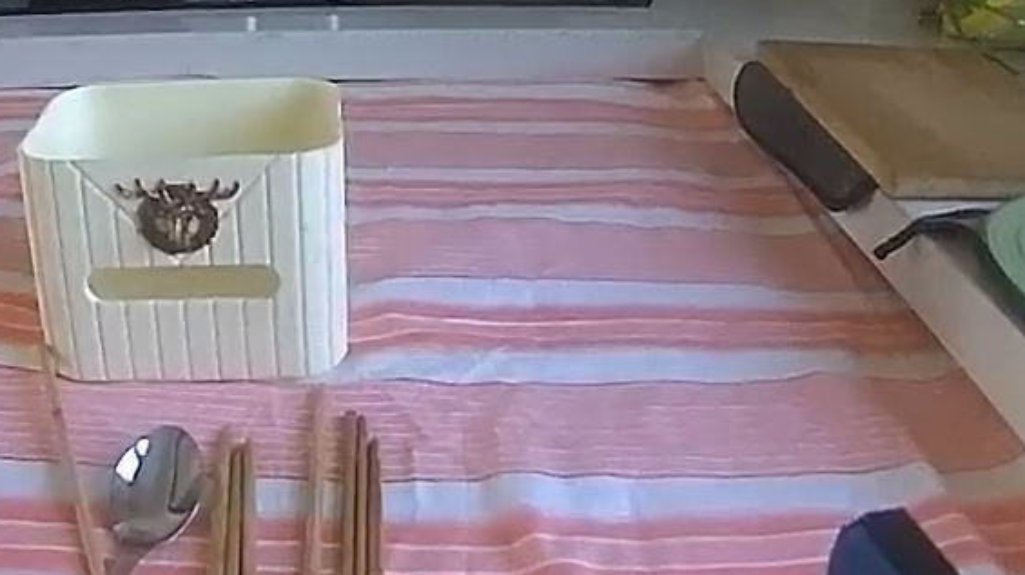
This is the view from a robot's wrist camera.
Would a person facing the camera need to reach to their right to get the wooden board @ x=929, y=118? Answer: no
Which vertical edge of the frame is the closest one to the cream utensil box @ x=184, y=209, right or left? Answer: left
